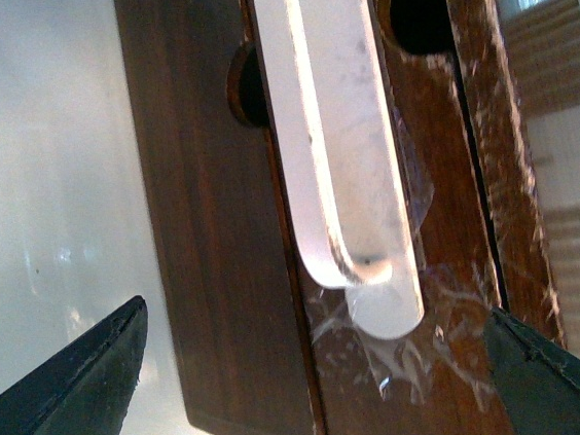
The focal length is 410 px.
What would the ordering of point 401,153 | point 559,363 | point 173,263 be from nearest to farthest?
point 559,363 < point 401,153 < point 173,263

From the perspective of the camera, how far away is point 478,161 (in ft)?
0.407

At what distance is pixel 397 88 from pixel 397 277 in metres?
0.064

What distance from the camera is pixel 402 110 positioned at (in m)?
0.138

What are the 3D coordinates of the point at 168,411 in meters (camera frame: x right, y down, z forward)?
(-0.075, 0.120, 0.248)

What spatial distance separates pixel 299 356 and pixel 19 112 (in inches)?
7.72

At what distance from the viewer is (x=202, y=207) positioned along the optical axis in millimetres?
217

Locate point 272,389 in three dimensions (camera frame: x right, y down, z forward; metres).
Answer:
(-0.009, 0.081, 0.191)

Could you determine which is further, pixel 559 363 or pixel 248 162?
pixel 248 162

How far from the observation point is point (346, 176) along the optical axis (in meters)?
0.149

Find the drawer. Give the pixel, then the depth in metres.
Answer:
(435, 158), 0.132 metres

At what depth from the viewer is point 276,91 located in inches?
5.12

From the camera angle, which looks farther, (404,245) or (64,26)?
(64,26)

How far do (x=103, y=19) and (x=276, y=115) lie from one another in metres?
0.200

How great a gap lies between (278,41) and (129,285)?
7.01 inches

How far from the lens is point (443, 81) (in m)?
0.129

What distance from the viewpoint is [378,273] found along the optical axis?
0.136 m

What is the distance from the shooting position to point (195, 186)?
0.219 meters
